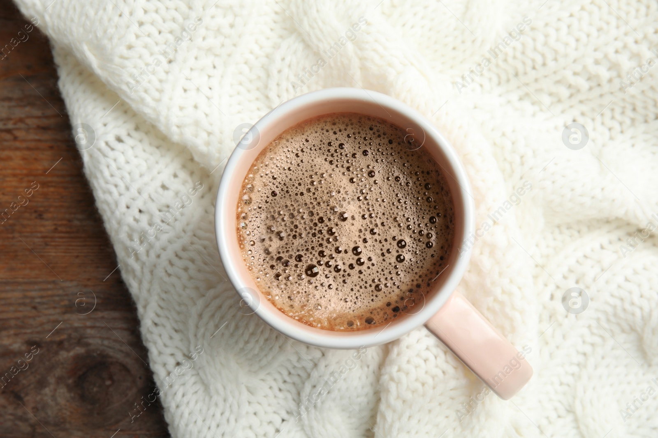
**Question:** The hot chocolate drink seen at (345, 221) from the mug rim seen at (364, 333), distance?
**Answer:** 0.039 m

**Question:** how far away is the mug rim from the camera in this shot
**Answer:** 0.186 m

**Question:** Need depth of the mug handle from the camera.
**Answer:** 0.191 m

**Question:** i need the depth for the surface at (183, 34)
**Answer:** 0.225 m

